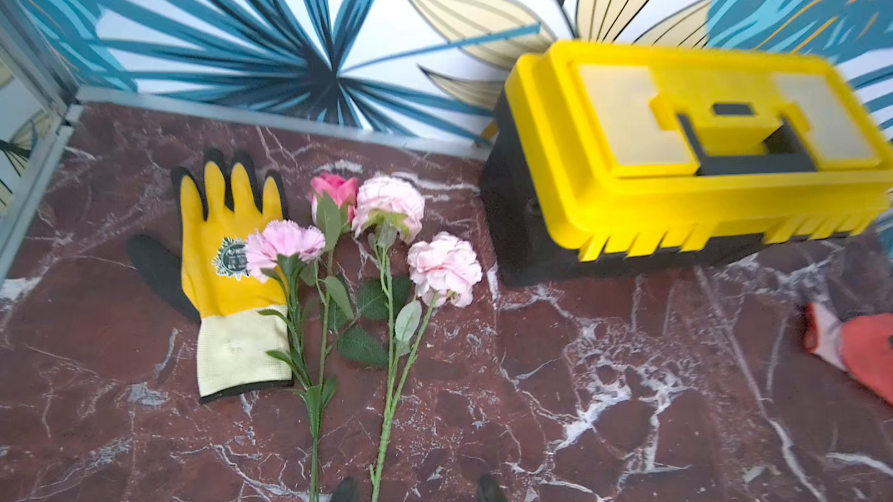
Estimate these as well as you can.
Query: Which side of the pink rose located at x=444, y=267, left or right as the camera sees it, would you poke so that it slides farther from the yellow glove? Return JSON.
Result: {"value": "left"}
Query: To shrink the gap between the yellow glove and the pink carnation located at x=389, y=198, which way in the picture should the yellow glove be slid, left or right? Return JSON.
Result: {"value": "right"}
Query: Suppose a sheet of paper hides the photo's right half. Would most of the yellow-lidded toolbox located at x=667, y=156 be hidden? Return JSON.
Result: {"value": "yes"}
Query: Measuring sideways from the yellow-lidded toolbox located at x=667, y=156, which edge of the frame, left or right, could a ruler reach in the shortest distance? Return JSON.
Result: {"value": "right"}
